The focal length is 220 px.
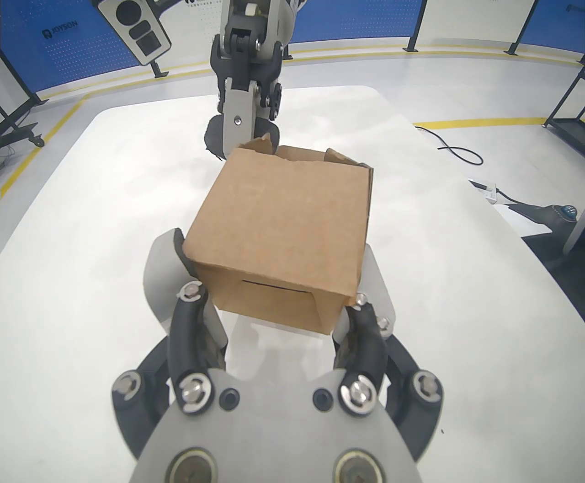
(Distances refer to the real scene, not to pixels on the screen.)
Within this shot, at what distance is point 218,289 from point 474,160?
68.26 inches

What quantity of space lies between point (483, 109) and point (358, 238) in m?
2.409

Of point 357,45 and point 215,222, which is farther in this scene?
point 357,45

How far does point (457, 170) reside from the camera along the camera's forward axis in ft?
0.986

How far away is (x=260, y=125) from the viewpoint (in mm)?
175

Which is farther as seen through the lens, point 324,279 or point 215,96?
point 215,96

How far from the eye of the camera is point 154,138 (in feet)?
1.186

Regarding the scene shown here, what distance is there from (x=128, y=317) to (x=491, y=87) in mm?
3042

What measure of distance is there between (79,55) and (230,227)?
3.504m

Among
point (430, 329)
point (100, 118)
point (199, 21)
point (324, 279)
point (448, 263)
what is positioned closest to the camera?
point (324, 279)

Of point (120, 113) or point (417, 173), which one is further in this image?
point (120, 113)

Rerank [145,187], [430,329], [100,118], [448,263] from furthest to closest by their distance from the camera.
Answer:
[100,118]
[145,187]
[448,263]
[430,329]

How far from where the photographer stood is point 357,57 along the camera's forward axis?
237.9 cm

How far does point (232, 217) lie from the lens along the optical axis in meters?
0.105

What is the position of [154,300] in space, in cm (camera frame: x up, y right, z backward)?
(-2.2, -5.0, -8.6)

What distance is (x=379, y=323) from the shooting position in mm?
82

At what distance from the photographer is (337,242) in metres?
0.097

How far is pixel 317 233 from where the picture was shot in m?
0.100

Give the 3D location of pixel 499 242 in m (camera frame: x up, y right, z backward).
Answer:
(0.004, 0.241, -0.226)

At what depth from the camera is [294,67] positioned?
2.285 m

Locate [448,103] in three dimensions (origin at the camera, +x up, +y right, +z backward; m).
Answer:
(1.138, 1.357, -1.652)

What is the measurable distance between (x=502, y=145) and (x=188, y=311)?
2.059m

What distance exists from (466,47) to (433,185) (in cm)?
381.2
